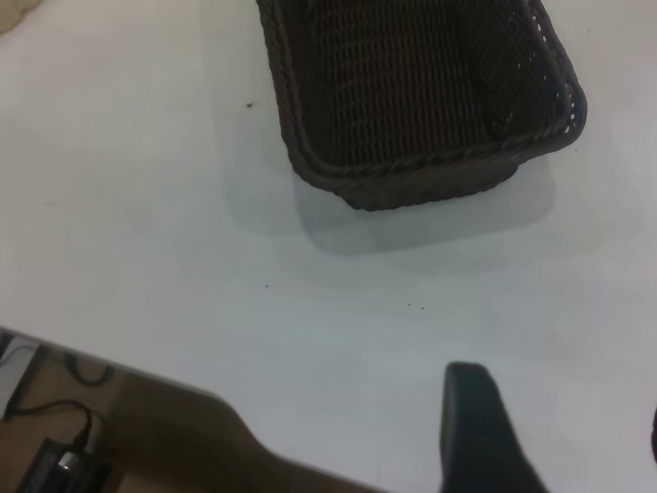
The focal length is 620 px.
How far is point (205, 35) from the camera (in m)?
0.583
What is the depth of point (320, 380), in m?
0.431
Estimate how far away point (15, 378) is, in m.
1.348
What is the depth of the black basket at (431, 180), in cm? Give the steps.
Actual size ≈ 19.8 cm
Edge pixels: (277, 105), (586, 105)
Apparent size = 586 - 277 = 309 px
Distance = focal length * actual size / apparent size = 620 * 19.8 / 309 = 39.7 cm
